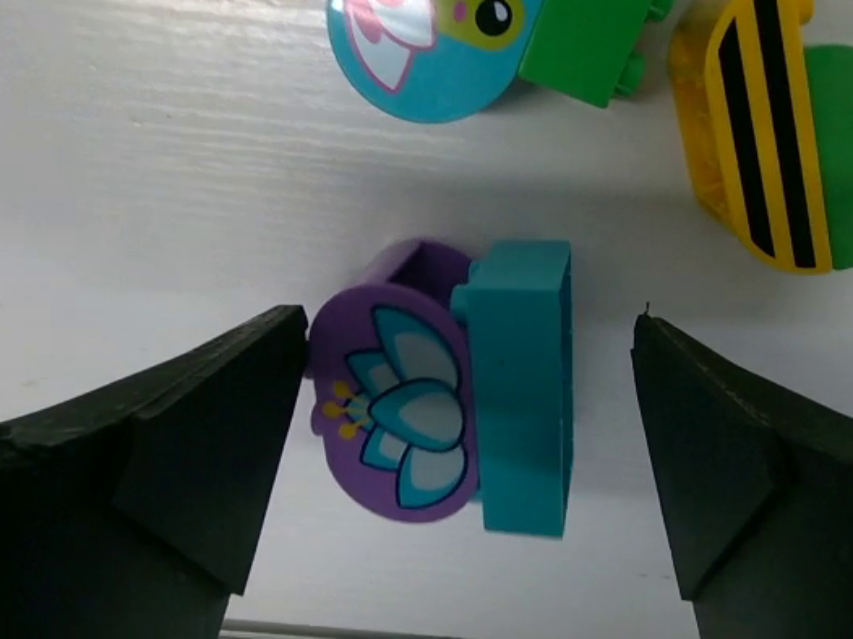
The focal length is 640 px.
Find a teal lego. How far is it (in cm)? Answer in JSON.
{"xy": [514, 299], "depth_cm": 13.1}
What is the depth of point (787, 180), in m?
0.128
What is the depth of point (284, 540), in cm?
20.1
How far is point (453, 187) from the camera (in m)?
0.162
